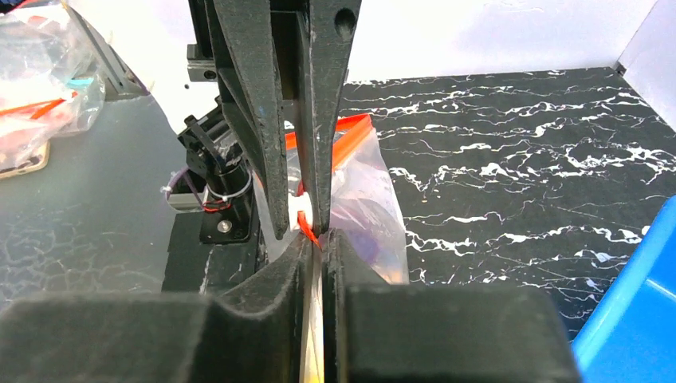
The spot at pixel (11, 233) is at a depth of 49 centimeters.
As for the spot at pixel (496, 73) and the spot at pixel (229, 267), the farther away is the spot at pixel (496, 73).
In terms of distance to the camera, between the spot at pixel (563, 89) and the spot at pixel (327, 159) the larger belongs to the spot at pixel (563, 89).
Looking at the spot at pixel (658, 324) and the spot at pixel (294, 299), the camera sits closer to the spot at pixel (294, 299).
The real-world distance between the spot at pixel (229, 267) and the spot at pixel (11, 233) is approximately 33 centimeters.
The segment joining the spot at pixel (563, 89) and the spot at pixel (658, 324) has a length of 45 centimeters.
